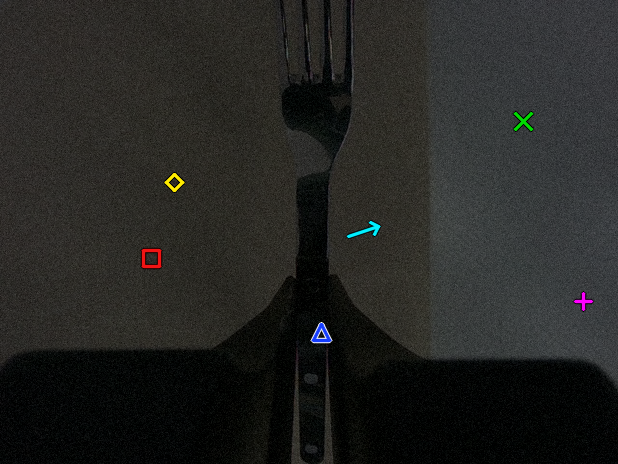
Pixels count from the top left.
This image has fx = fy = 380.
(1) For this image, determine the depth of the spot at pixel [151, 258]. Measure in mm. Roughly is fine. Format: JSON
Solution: {"result_mm": 209}
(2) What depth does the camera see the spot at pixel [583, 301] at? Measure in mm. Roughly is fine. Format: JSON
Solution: {"result_mm": 251}
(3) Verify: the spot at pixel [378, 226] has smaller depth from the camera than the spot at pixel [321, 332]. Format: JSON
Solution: {"result": false}
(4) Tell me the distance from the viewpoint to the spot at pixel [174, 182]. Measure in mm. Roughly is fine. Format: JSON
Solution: {"result_mm": 203}
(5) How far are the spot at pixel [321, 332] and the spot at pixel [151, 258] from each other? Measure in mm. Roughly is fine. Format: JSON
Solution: {"result_mm": 117}
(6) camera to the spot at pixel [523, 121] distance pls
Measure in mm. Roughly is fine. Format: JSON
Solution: {"result_mm": 222}
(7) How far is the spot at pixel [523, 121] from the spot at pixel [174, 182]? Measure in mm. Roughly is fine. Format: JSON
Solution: {"result_mm": 204}
